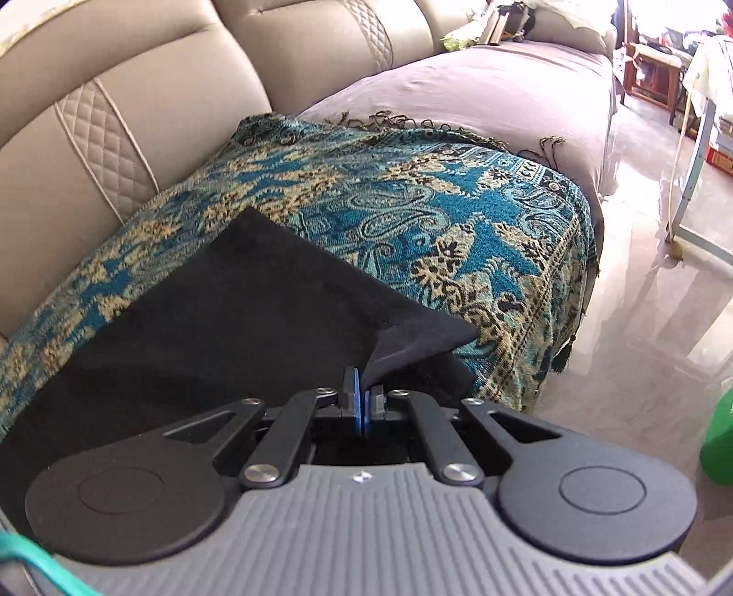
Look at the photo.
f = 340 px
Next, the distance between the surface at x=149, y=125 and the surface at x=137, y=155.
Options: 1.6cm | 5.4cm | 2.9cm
5.4cm
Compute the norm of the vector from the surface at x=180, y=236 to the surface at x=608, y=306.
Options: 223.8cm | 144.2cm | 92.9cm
92.9cm
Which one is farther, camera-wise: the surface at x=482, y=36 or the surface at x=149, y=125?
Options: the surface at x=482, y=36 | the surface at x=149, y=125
the surface at x=482, y=36
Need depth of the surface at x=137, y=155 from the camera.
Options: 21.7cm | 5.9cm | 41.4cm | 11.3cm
41.4cm
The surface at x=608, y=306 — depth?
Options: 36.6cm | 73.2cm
73.2cm
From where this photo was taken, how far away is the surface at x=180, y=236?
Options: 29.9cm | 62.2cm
29.9cm
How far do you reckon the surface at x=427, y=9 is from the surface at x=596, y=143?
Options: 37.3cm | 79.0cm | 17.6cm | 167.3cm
79.0cm
